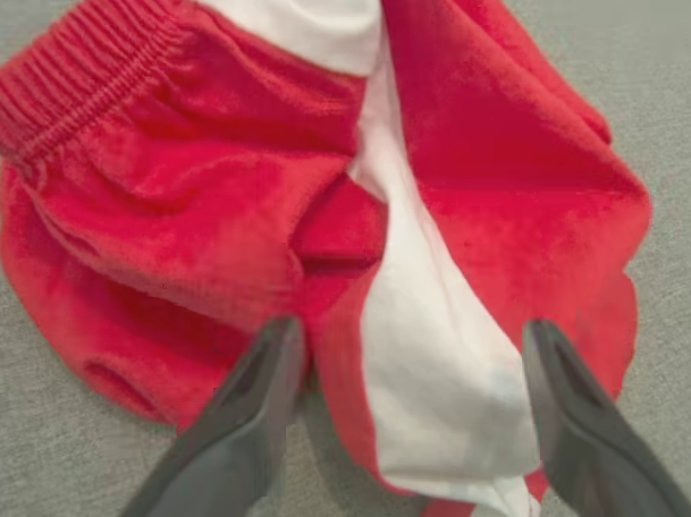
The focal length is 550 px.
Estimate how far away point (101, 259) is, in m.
0.12
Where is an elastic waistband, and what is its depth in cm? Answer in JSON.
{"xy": [69, 76], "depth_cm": 11.0}
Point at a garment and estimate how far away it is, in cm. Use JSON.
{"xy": [291, 133], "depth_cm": 12.9}
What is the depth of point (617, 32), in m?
0.34
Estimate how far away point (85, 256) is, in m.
0.12
